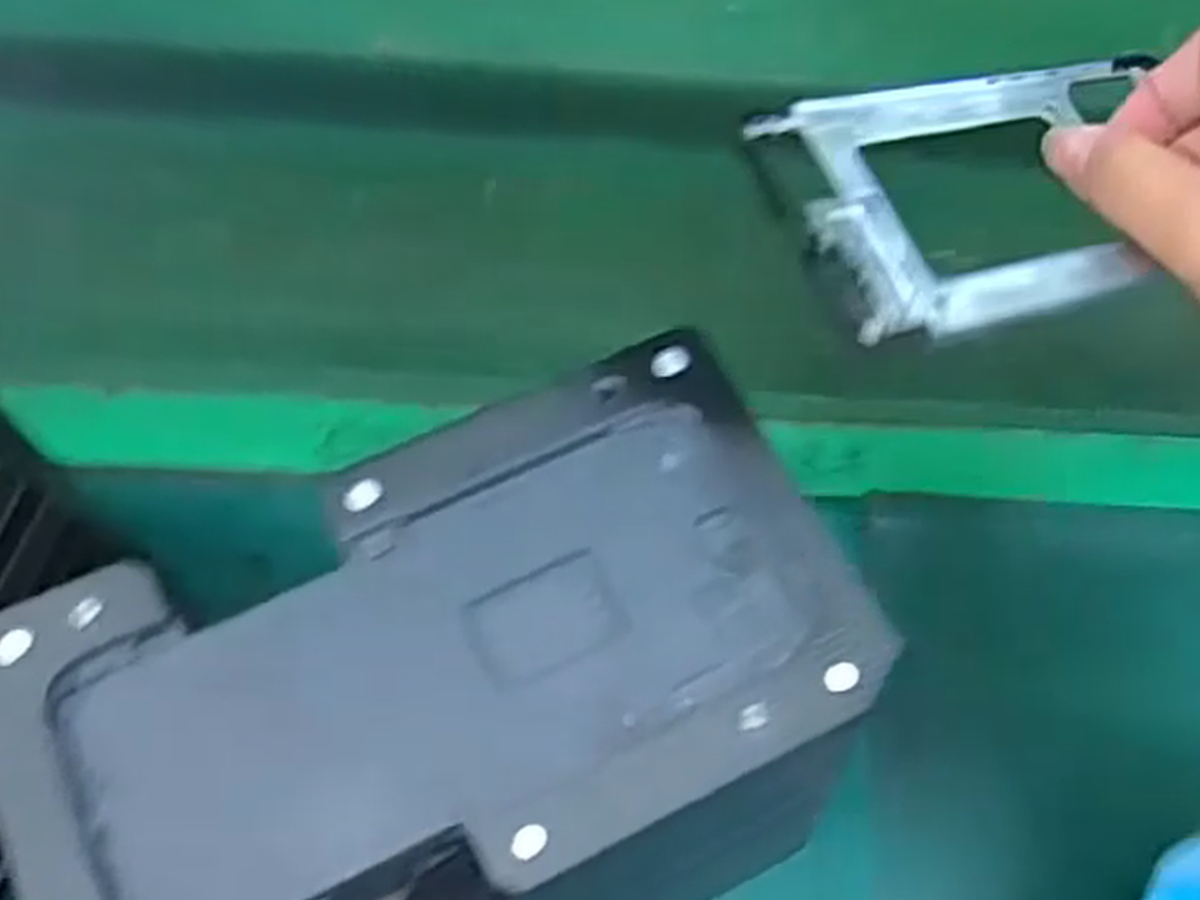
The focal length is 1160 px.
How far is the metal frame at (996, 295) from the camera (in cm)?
31.5
